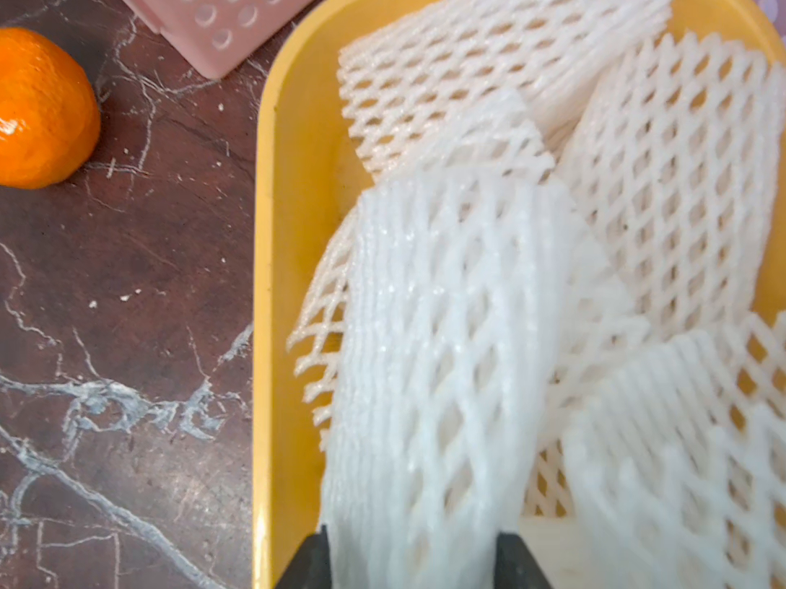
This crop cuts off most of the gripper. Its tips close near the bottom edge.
The side-to-side move that centers the gripper on the yellow tray @ 298,154 is 4.0 cm to the left.
In the tool frame, the up-or-down offset from the tool line to the yellow tray @ 298,154 is 5.0 cm up.
Moving straight along its axis, the tool tip reaches the level of the yellow tray @ 298,154 after 10.6 cm.
